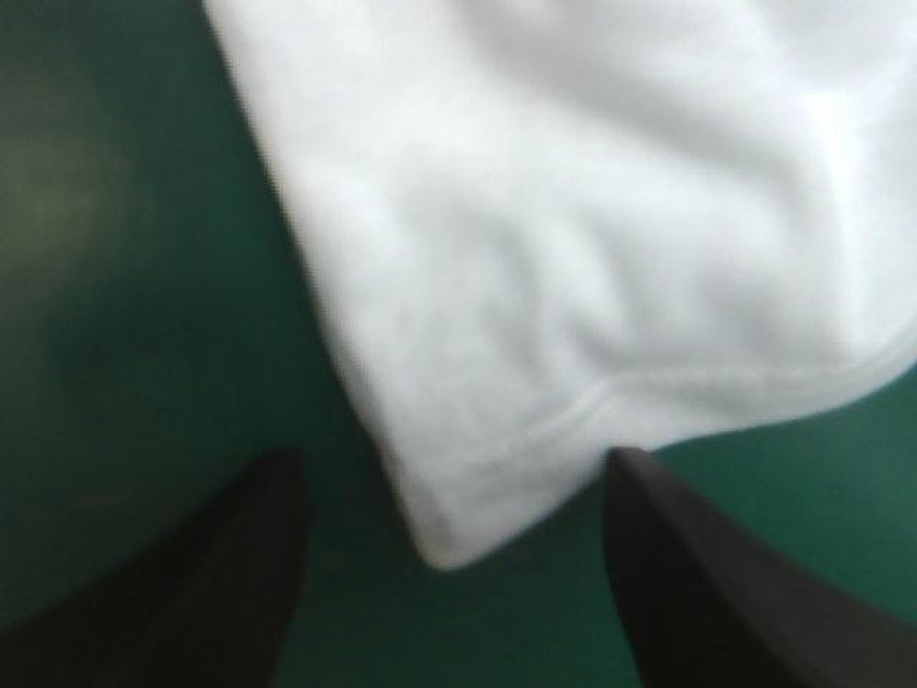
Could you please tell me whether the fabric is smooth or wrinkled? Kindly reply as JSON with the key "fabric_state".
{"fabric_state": "wrinkled"}
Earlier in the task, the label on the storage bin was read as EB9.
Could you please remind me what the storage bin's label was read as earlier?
It was read as EB9
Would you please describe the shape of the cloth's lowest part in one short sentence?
The lowest part of the cloth narrows to a pointed corner.
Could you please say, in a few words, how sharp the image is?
Blurry and soft overall
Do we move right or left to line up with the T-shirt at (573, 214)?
right
